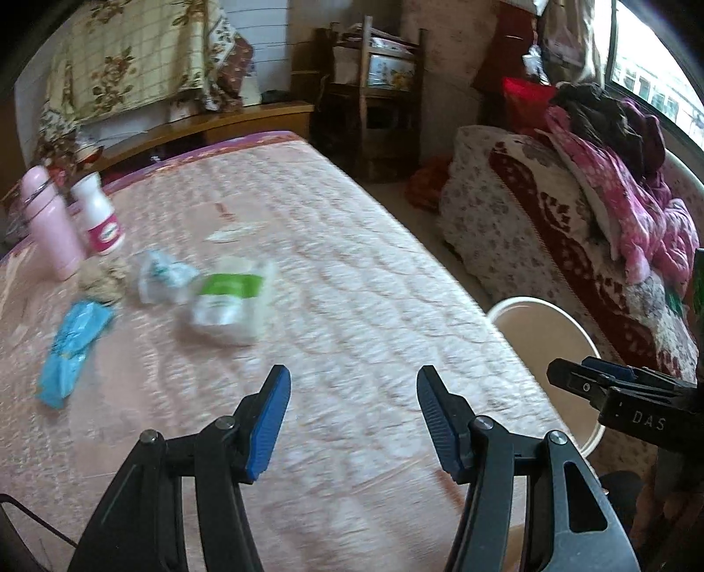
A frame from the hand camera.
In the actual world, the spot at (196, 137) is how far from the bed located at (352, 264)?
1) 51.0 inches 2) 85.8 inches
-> 1
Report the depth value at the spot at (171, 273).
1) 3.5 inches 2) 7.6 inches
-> 2
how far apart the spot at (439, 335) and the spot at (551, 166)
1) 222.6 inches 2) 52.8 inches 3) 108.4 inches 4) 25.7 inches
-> 4
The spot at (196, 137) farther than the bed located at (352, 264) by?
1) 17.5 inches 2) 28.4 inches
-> 2
